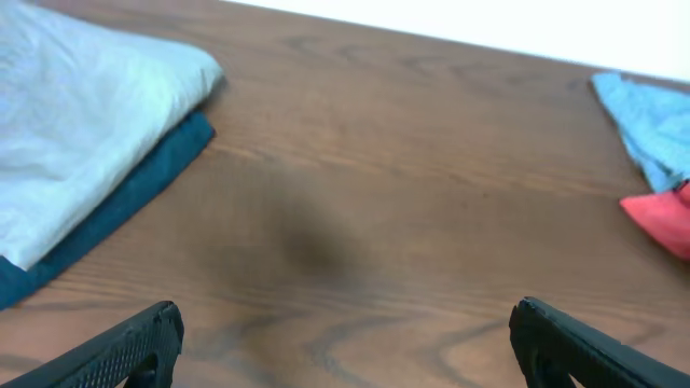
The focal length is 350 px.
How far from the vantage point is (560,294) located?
1.317ft

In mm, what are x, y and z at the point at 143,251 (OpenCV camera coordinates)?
(-202, 57, 344)

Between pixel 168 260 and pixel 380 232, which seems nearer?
pixel 168 260

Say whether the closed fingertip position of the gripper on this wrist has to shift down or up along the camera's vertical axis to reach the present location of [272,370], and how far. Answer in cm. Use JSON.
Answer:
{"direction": "down", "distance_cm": 12.1}

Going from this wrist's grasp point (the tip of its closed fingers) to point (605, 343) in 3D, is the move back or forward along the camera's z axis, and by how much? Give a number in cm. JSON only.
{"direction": "back", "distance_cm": 2.8}

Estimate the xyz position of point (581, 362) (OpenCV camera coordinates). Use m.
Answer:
(0.047, 0.034, 0.069)

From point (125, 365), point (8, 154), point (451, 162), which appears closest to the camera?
point (125, 365)

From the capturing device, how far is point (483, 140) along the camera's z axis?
0.526m

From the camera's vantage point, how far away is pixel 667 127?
0.625 metres

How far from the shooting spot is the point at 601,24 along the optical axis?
645 millimetres

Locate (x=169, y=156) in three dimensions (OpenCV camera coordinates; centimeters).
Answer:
(-19.4, -4.1, 37.9)

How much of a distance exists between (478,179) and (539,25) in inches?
15.13

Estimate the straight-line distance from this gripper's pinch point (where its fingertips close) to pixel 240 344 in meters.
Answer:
0.259

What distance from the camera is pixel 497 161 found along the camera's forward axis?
0.506 m

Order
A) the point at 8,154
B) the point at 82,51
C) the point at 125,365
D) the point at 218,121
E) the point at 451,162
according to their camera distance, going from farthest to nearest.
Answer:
the point at 451,162 > the point at 218,121 > the point at 82,51 > the point at 8,154 > the point at 125,365

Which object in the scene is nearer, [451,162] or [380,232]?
[380,232]

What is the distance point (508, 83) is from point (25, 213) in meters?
0.680

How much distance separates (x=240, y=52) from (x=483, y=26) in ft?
1.454

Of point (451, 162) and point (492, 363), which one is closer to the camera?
point (492, 363)

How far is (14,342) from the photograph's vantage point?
28.4cm

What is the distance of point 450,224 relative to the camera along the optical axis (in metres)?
0.429

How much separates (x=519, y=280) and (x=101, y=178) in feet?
1.452

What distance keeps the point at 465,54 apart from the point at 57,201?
642 mm

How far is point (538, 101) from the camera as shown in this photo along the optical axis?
60.9 centimetres

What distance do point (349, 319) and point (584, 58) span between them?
2.363 feet

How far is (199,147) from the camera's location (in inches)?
16.40

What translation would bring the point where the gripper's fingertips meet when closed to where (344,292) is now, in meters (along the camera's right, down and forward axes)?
(-0.003, 0.067, 0.263)
